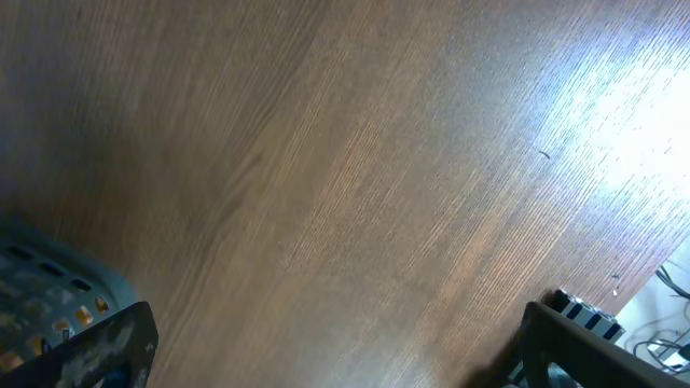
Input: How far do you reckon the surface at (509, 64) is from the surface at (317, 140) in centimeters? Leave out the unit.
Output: 18.0
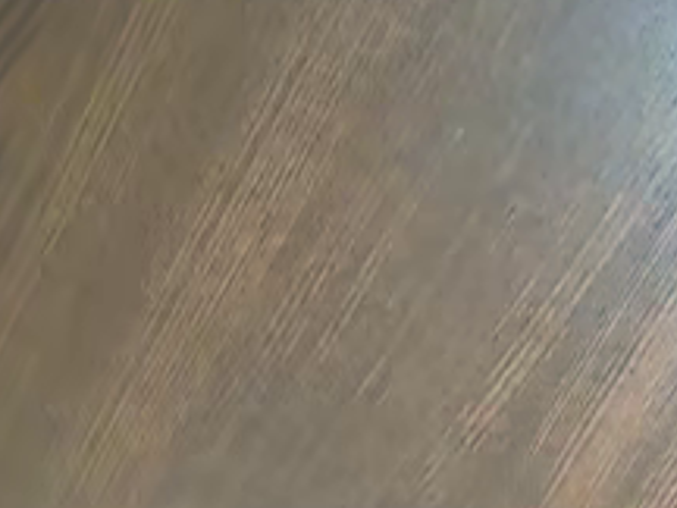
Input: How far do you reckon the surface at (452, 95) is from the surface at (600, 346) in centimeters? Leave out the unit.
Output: 9.6
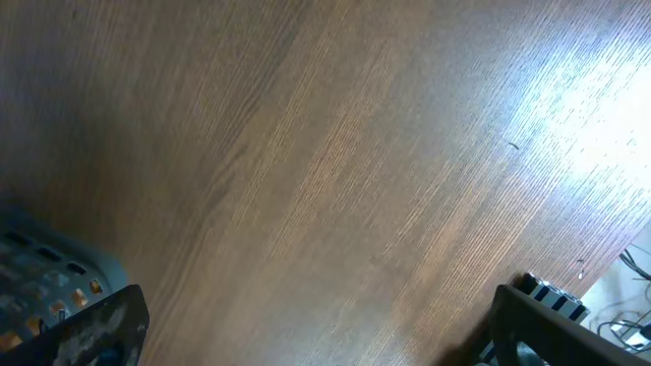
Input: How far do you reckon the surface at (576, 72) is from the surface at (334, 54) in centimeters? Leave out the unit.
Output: 21.6
